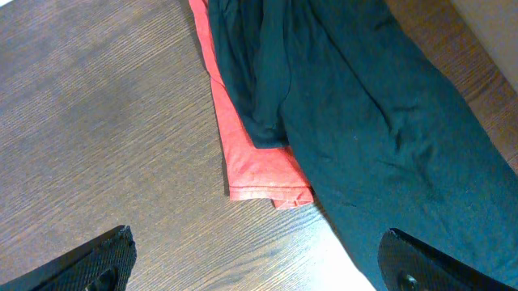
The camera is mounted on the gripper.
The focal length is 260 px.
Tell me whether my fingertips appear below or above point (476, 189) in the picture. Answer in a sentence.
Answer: In the picture, the fingertips are below point (476, 189).
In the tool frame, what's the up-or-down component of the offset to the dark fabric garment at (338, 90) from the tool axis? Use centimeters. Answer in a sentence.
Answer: In the wrist view, the vertical jog that puts the tool tip in line with the dark fabric garment at (338, 90) is 0.6 centimetres up.
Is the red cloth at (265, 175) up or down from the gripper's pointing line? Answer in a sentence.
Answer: To aim directly at the red cloth at (265, 175), the end effector must shift, in its own frame, down.
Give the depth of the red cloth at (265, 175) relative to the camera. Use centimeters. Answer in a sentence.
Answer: The red cloth at (265, 175) sits 29.9 centimetres from the camera.
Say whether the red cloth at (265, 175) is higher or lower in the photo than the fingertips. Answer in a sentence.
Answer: In the photo, the red cloth at (265, 175) appears higher than the fingertips.
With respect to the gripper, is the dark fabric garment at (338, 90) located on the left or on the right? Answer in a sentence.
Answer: To grasp the dark fabric garment at (338, 90), the jaws have to slide right.
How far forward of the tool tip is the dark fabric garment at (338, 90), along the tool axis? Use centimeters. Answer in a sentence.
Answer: The forward offset of the dark fabric garment at (338, 90) from the gripper's fingertips along the approach axis is 21.6 centimetres.
